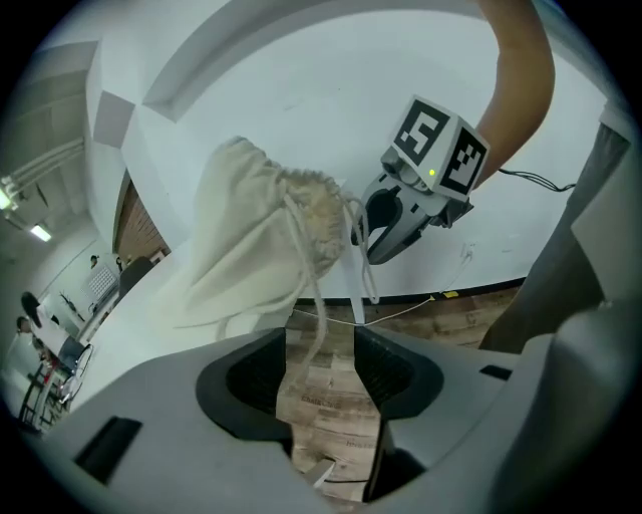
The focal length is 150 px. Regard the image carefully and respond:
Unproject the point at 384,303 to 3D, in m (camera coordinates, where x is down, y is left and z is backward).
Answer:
(0.336, -0.435, -0.967)

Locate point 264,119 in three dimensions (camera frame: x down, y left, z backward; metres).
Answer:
(-0.492, 0.206, -0.431)

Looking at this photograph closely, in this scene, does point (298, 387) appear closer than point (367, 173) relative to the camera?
No

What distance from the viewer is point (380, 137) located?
396 millimetres

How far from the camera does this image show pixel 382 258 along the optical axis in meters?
0.193

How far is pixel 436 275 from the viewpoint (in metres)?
0.691

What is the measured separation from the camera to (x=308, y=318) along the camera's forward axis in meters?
1.122

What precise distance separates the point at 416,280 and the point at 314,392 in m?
0.832

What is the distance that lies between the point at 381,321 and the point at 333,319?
33.2 centimetres

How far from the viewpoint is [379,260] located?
197 mm

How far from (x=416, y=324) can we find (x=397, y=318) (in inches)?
5.32

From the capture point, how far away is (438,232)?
553mm

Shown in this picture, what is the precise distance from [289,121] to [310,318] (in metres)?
1.182

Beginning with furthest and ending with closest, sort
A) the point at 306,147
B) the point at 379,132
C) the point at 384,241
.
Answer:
the point at 306,147 > the point at 379,132 > the point at 384,241

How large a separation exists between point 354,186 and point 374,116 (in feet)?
0.787

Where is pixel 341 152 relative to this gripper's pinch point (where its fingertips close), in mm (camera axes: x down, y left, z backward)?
(-396, -62, -343)

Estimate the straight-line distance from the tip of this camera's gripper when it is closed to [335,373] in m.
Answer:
0.893

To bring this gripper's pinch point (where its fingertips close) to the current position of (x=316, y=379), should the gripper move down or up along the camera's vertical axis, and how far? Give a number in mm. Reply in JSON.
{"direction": "down", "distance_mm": 666}

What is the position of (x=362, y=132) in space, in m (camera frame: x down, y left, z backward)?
(-0.390, -0.133, -0.400)

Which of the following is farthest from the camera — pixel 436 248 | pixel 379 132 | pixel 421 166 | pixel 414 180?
pixel 436 248

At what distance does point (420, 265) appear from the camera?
0.667 meters

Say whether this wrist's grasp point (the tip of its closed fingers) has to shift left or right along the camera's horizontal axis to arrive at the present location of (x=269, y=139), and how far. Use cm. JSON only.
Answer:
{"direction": "left", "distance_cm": 19.8}

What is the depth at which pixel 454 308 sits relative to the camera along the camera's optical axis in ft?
2.889

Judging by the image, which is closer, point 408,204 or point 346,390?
point 408,204

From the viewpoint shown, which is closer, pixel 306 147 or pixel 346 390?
pixel 306 147

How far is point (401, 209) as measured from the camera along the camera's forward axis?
162 millimetres

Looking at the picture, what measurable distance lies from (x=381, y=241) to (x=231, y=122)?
725mm
